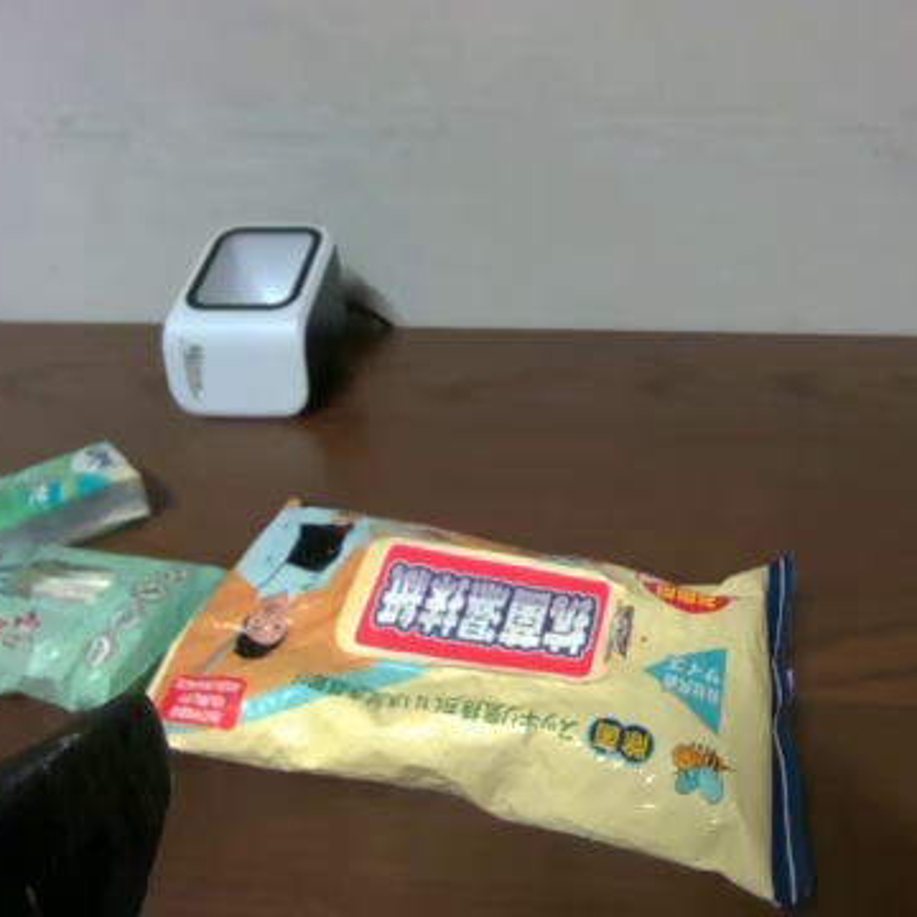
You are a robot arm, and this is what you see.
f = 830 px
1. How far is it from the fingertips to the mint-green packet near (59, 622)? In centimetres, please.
approx 28.3 cm
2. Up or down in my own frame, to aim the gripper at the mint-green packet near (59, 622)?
It's down in the gripper's frame.
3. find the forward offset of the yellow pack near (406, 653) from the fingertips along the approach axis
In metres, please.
0.147 m more.
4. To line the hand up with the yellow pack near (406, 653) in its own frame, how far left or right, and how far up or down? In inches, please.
Go 2.1 in left and 4.0 in down.
